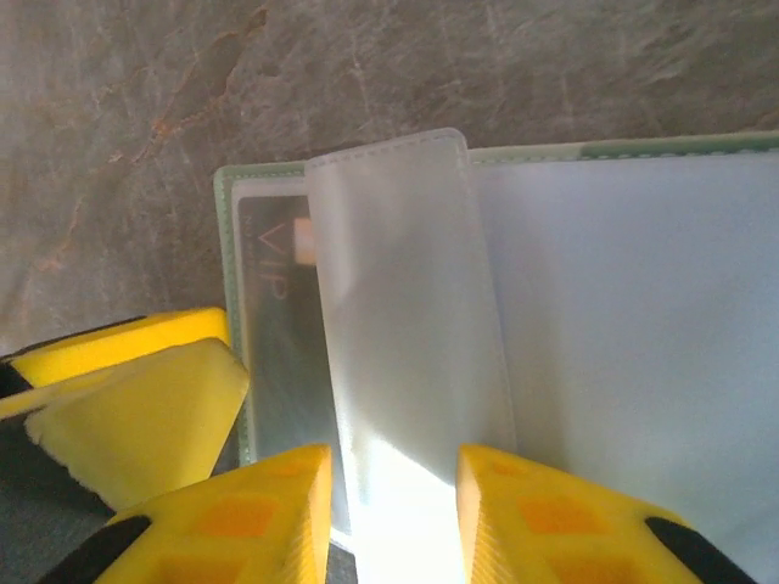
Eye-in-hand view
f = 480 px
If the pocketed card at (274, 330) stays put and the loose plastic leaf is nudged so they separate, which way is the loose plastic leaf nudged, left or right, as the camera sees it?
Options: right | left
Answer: right
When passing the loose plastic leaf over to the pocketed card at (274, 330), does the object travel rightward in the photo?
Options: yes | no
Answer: no
